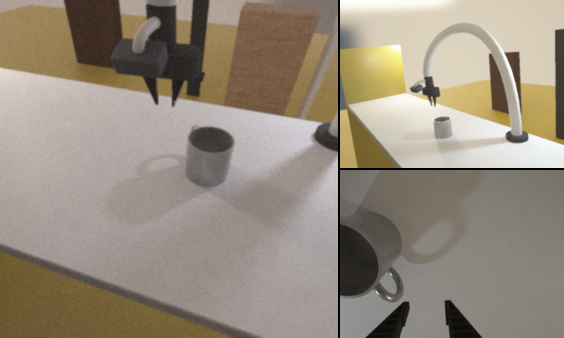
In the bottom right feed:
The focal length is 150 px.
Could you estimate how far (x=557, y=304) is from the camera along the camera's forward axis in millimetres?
262

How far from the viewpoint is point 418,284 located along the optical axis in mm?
235

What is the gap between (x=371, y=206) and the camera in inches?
7.54

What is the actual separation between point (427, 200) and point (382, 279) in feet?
0.451

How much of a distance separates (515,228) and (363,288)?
0.671 feet

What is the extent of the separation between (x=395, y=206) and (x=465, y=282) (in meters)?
0.149

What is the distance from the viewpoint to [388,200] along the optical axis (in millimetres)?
191

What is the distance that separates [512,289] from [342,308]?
28.3 cm

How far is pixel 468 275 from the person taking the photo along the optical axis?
0.234 m

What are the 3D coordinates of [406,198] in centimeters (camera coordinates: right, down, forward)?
(-5.9, -7.2, 19.1)

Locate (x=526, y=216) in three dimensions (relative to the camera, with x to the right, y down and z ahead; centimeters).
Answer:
(9.8, -4.9, 21.1)

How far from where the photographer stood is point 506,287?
0.805 ft

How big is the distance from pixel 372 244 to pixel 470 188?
0.444ft

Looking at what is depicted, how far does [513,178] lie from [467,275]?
0.141 meters

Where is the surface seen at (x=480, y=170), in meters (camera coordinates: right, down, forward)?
(0.033, -0.101, 0.187)

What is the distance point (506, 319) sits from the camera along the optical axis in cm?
26.7

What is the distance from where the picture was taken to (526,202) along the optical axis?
20.4 cm

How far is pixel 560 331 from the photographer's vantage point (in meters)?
0.282
